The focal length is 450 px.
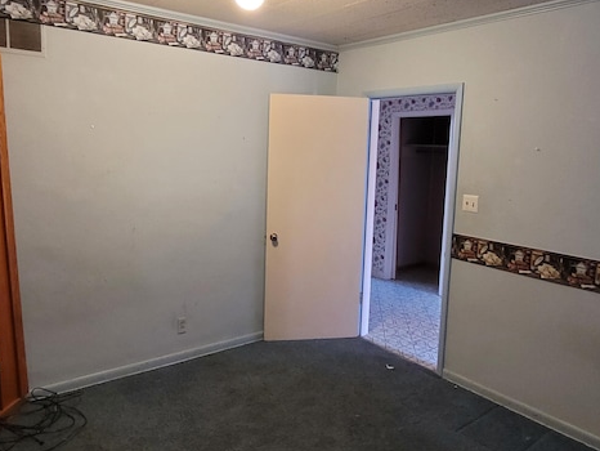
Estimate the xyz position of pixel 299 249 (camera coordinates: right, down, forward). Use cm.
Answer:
(-1, 19, 359)

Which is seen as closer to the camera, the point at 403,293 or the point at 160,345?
the point at 160,345

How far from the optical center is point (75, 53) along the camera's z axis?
2.57m

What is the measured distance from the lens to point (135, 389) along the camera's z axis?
2.90 m

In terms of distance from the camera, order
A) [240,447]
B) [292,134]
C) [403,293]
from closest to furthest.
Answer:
[240,447] → [292,134] → [403,293]

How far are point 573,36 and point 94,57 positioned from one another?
8.90ft

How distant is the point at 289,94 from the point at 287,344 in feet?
6.53

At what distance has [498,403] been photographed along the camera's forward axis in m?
2.87

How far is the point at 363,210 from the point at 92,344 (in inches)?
87.6

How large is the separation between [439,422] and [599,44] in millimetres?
2236

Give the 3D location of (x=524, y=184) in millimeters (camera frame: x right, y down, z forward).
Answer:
(1327, -242, 2656)

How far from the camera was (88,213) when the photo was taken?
274cm

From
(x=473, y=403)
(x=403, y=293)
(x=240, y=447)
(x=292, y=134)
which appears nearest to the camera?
(x=240, y=447)

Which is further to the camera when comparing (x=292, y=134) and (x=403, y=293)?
(x=403, y=293)

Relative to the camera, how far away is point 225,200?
334 centimetres

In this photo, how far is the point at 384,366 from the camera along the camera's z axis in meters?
3.34

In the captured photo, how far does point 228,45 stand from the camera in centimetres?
317

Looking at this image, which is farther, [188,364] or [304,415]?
[188,364]

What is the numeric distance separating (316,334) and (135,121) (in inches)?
85.9

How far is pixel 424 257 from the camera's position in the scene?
6410mm

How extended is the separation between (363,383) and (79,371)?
1.87 metres

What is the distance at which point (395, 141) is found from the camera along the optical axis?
558 centimetres

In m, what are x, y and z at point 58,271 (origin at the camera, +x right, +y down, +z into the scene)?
(-1.46, 0.28, 2.69)
